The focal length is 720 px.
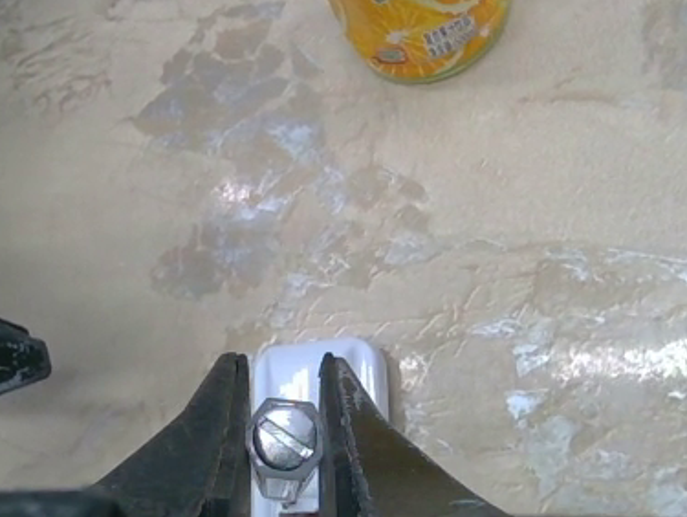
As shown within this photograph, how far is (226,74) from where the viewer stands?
335mm

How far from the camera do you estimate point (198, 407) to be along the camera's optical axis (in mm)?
110

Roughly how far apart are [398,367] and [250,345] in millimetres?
63

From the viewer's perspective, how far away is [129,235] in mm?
327

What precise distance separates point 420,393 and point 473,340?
2.6cm

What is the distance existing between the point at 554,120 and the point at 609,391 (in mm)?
99

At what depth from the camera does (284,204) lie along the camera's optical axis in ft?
0.99

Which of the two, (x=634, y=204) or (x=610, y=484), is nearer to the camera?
(x=610, y=484)

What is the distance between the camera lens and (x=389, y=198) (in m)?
0.28

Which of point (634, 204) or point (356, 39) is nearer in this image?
point (634, 204)

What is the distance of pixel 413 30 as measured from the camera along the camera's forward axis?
10.30 inches

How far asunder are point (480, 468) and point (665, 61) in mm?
154

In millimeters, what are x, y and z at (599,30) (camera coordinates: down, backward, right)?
(-83, -272, 93)

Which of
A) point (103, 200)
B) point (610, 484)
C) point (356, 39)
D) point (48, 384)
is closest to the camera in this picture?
point (610, 484)

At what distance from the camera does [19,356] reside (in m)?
0.23

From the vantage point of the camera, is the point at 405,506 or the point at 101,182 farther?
the point at 101,182

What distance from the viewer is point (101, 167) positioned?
1.140ft

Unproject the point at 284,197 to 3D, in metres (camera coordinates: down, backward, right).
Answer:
(-0.025, -0.301, -0.025)

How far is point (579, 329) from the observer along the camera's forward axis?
0.24 meters

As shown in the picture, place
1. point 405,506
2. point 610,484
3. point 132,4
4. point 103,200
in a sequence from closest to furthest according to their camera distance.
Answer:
point 405,506, point 610,484, point 103,200, point 132,4

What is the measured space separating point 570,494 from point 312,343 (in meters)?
0.10

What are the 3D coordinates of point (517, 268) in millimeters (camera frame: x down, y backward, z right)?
(4, -256, 60)

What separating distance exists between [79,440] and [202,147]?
141mm
